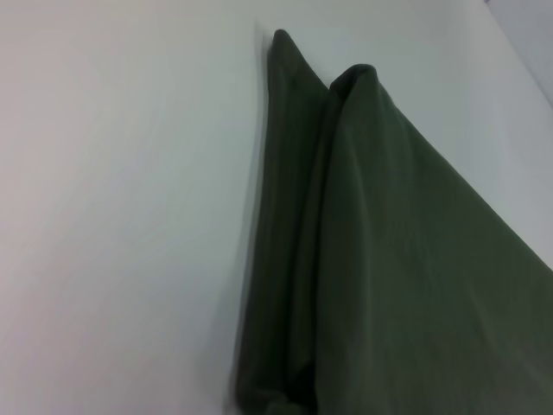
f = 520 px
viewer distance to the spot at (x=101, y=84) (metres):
0.195
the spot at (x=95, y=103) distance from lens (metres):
0.189
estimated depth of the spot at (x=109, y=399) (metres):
0.152
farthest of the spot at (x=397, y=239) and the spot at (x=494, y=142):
spot at (x=494, y=142)
